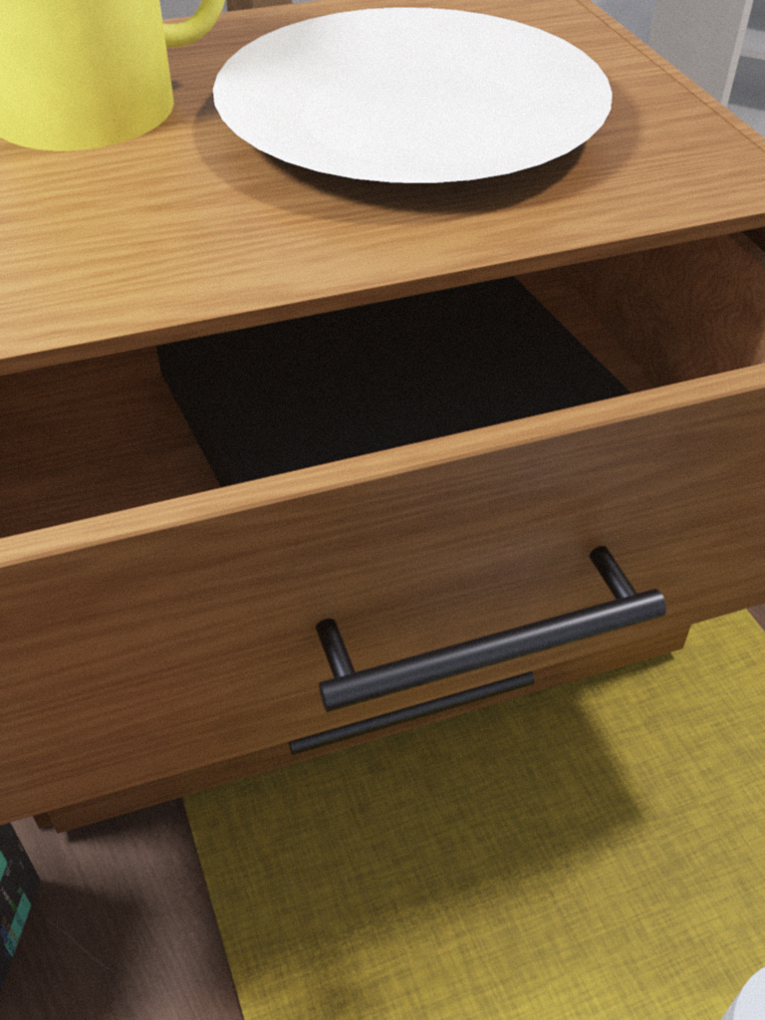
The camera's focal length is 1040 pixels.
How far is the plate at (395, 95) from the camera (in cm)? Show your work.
True size ≈ 18.1 cm
Edges: (214, 95), (611, 95)
Apparent size = 611 − 214 = 397 px
Distance from the camera = focal length × true size ÷ apparent size = 1040 × 18.1 ÷ 397 = 47.4 cm
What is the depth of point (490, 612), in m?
0.42
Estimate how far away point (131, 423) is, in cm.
57.0
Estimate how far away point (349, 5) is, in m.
0.60
